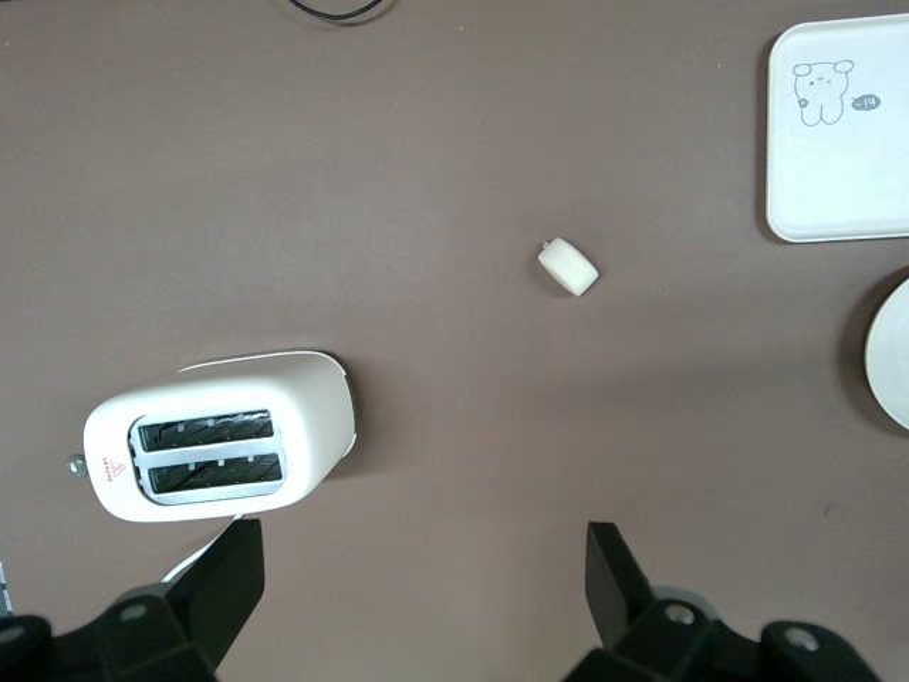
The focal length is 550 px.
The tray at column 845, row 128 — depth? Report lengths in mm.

577

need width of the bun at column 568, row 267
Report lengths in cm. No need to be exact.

4

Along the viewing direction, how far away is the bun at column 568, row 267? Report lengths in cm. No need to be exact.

59

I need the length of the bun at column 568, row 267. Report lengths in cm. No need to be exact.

7

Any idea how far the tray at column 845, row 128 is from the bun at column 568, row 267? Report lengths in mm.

327

